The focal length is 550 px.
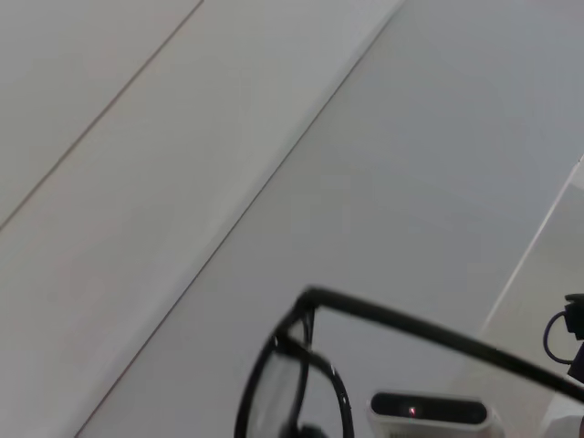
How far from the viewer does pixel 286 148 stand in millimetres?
881

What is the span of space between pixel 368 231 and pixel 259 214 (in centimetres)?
17.0

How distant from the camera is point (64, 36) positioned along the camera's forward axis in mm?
421

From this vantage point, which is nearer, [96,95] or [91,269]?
[96,95]

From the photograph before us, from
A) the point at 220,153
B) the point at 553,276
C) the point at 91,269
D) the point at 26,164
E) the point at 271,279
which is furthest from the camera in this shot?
the point at 553,276

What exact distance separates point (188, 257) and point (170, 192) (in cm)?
16.1

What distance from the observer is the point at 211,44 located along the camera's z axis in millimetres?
578

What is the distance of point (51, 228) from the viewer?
0.52 metres

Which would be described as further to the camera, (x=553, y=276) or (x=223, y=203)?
(x=553, y=276)

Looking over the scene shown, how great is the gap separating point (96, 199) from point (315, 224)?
0.37 m

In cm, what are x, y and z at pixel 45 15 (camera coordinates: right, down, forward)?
(-17.1, -14.6, 39.8)

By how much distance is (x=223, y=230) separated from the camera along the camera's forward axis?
2.770 feet

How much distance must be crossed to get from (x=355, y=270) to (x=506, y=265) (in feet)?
0.69

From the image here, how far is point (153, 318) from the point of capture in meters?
0.80

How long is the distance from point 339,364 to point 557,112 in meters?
0.51

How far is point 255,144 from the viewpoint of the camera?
30.80 inches

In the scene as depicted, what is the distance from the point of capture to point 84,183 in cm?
52.4

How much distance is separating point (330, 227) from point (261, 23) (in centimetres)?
32.4

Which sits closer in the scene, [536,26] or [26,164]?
[26,164]

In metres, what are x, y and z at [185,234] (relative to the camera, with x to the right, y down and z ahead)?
(-0.135, 0.018, 0.748)

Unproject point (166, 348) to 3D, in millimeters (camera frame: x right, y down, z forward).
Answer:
(-173, 184, 810)

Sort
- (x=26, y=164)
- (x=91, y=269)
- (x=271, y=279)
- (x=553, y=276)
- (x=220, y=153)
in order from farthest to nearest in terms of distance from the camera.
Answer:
1. (x=553, y=276)
2. (x=271, y=279)
3. (x=220, y=153)
4. (x=91, y=269)
5. (x=26, y=164)

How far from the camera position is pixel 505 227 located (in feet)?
2.63
